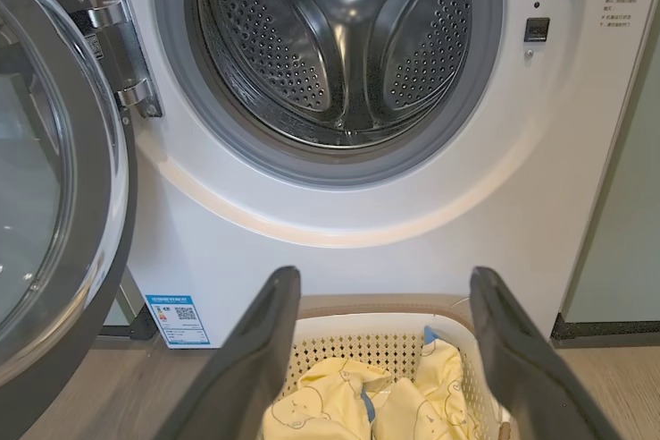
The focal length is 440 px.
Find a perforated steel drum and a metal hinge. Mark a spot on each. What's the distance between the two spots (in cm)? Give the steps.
Perforated steel drum: pixel (340, 23), depth ≈ 42.7 cm
Metal hinge: pixel (121, 45), depth ≈ 42.1 cm
Offset in the image plane ≈ 21.6 cm
Depth offset = 42.7 - 42.1 = 0.6 cm
Total distance = sqrt(offset in the image plane^2 + depth offset^2) = sqrt(21.6^2 + 0.6^2) = 21.6 cm
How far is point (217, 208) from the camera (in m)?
0.534
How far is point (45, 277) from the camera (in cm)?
34.4
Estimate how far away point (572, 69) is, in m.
0.426
